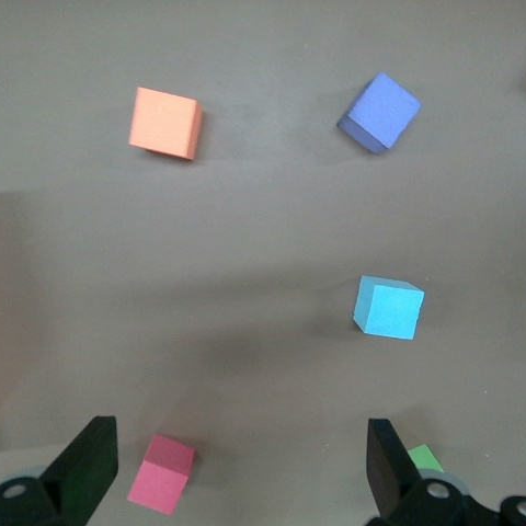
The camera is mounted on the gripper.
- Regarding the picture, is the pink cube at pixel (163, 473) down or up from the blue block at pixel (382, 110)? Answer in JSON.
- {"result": "down"}
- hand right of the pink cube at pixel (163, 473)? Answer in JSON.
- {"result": true}
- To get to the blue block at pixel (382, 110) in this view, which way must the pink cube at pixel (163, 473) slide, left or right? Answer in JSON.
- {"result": "right"}
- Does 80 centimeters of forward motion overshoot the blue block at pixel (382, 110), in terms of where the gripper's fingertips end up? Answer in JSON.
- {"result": true}
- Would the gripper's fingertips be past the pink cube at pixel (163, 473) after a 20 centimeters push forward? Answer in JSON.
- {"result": false}
